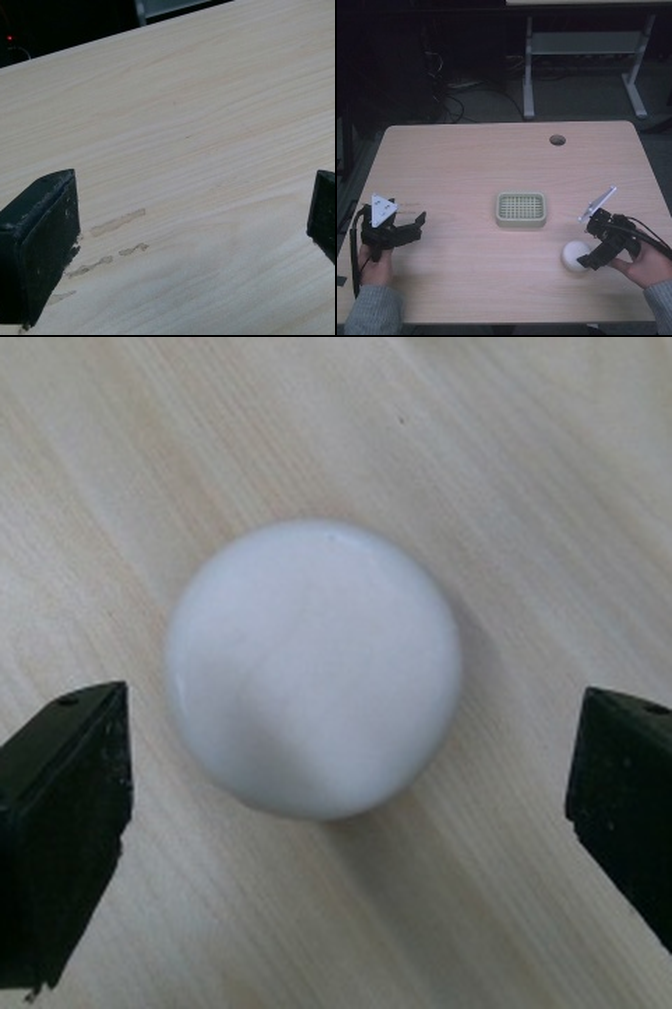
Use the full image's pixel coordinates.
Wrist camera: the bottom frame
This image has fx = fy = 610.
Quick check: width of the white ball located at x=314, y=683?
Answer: Roughly 6.2 cm.
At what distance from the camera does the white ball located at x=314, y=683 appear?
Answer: 12.5 cm or so.
